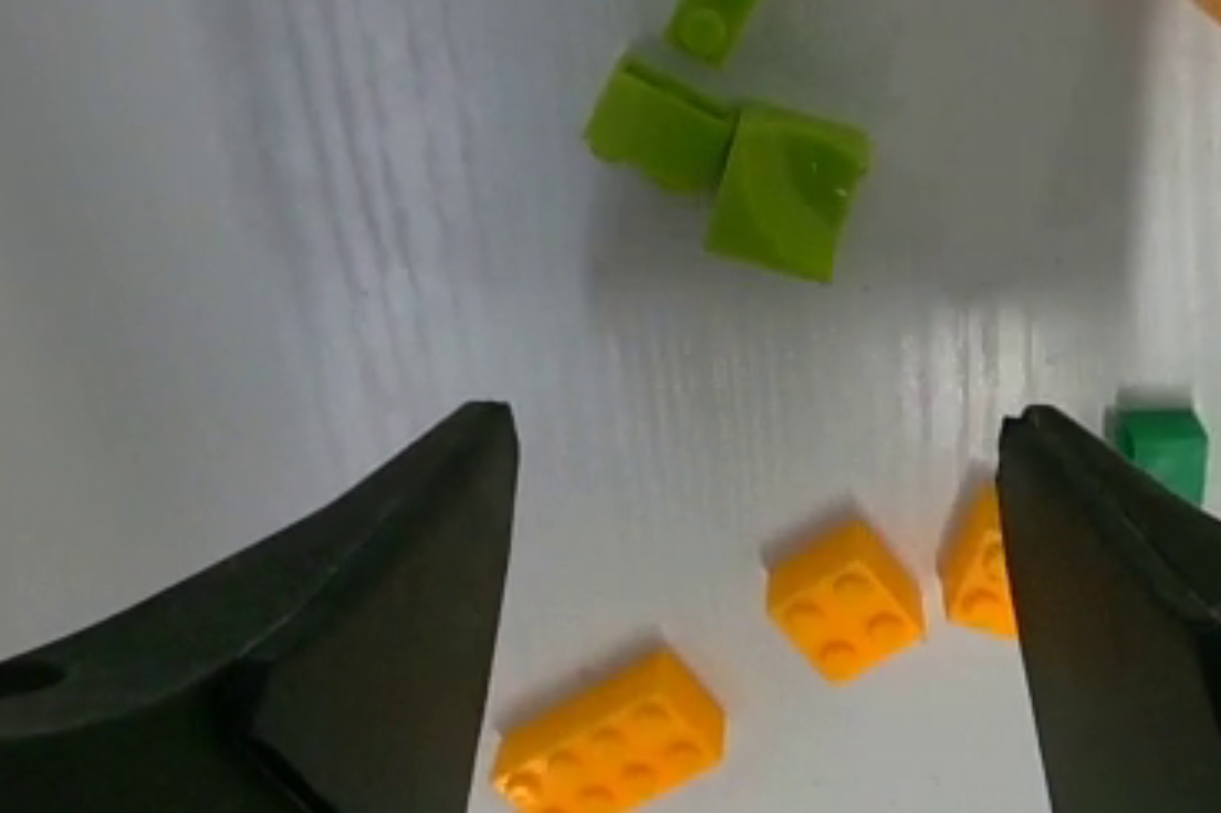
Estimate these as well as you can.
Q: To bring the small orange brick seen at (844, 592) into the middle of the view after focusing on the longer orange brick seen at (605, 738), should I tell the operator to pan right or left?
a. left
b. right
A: b
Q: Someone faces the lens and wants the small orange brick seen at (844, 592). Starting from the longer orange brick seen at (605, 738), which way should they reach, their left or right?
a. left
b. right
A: a
